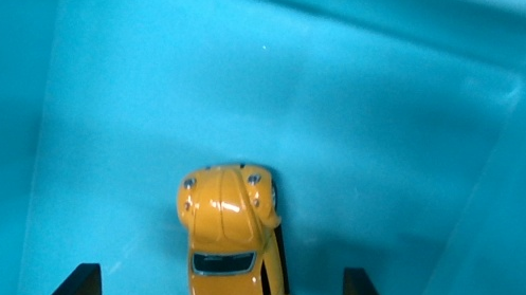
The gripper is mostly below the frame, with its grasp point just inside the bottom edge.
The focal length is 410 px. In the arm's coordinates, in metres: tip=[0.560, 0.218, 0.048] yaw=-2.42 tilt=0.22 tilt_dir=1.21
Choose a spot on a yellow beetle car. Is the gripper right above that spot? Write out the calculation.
Yellow beetle car: pixel (234, 275)
Where the gripper would land: (234, 267)
Offset right in the picture ≈ 0.001 m
Offset up in the picture ≈ -0.003 m
Picture right, in the arm's axes = (cos(yaw), sin(yaw)) = (cos(-2.42), sin(-2.42)) = (-0.751, -0.661)
Picture up, in the arm's axes = (-sin(yaw), cos(yaw)) = (0.661, -0.751)
Move = offset right × picture right + offset up × picture up = 0.001 × (-0.751, -0.661) + (-0.003) × (0.661, -0.751) = (-0.003, 0.002) m
New position = tip + move = (0.560, 0.218) + (-0.003, 0.002) = (0.557, 0.220) m
Distance to move = √((-0.003)² + 0.002²) = 0.004 m
Lined up (within 0.02 m)? 0.004 < 0.02, so yes
